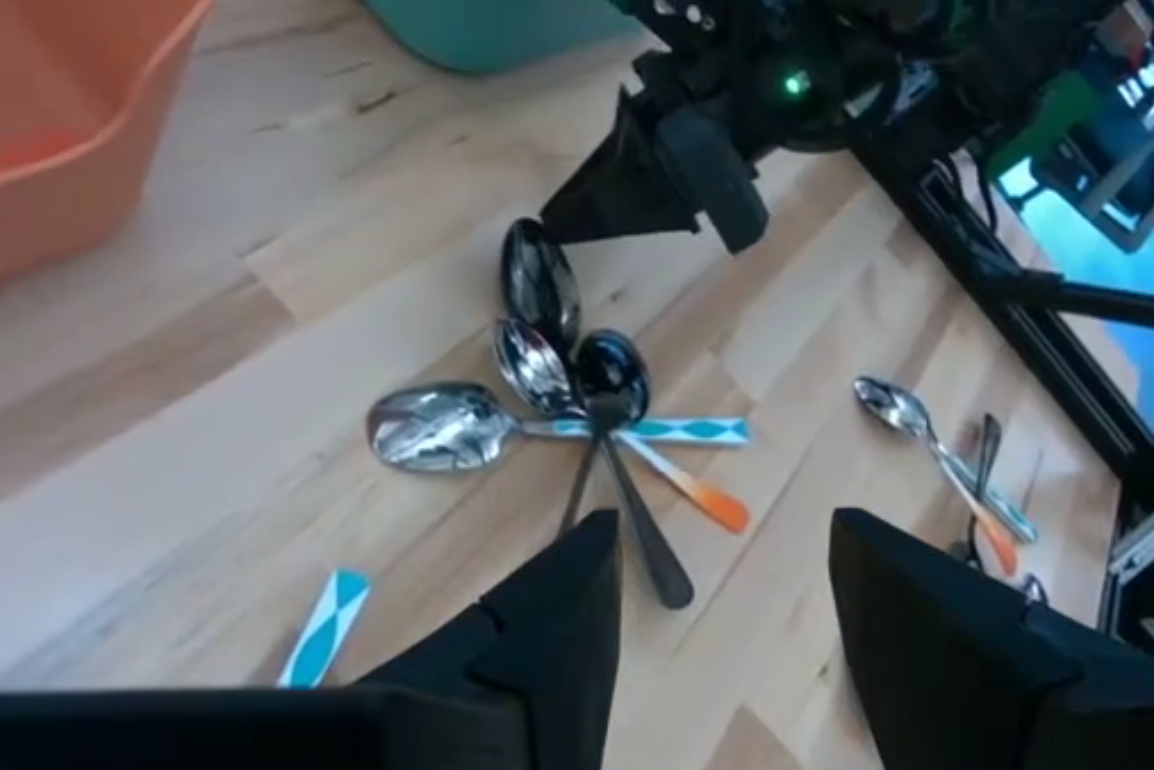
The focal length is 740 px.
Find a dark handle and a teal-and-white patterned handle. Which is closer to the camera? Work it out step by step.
Dark handle: at (665, 568), depth: about 35.5 cm
Teal-and-white patterned handle: at (722, 431), depth: about 40.7 cm
Compare the depths: 35.5 < 40.7
Answer: dark handle
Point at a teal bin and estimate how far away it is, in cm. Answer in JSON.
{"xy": [479, 35], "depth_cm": 37.7}
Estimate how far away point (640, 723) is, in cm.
32.5
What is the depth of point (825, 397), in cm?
48.0
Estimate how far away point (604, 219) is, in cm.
34.9
